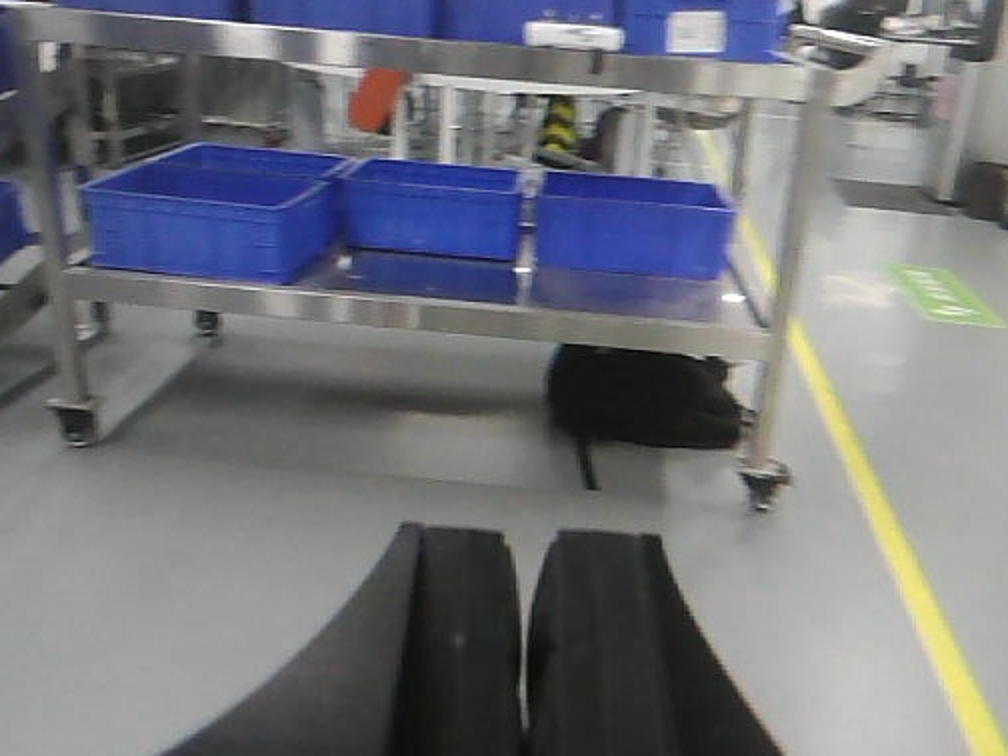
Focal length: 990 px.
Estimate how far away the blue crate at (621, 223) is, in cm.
219.3
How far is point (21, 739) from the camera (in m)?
1.34
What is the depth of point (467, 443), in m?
2.26
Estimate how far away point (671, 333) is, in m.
1.94
